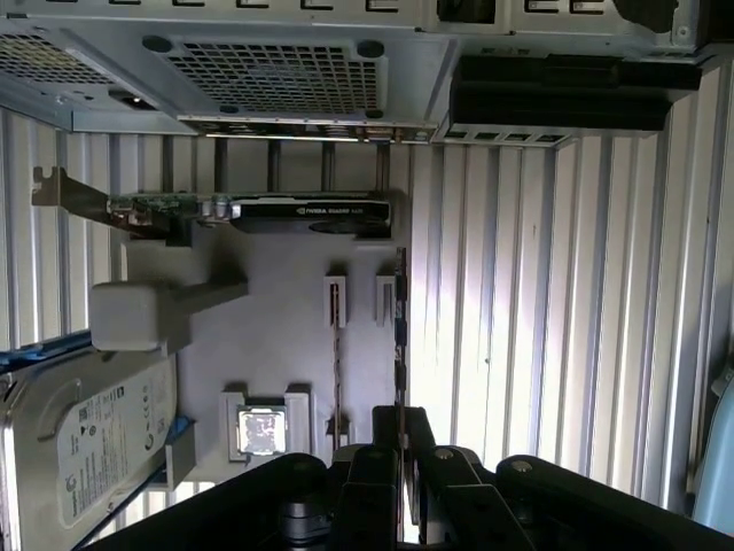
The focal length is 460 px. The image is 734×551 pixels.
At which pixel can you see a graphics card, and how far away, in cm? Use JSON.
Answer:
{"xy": [288, 212], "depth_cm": 24.9}

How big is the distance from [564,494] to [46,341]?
9.24 inches

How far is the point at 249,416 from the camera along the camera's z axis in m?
0.322

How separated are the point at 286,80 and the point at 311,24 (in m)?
0.056

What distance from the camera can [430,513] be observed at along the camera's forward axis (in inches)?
4.00

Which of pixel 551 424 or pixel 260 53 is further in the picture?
pixel 551 424

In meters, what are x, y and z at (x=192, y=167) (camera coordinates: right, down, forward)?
(-0.126, -0.081, 0.324)

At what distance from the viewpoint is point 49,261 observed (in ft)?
1.091

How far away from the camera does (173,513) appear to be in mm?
87

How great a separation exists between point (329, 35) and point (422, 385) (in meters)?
0.245

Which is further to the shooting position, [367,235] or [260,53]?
[367,235]

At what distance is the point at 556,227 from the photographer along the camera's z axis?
1.055ft

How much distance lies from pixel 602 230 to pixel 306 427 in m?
0.255

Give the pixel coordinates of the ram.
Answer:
[401, 323]

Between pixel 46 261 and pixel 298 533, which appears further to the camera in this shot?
pixel 46 261

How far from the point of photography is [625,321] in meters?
0.329

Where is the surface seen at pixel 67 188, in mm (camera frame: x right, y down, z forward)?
(-141, -43, 211)

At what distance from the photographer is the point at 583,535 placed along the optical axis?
0.091 metres

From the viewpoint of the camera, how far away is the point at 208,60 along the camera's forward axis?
0.185 m
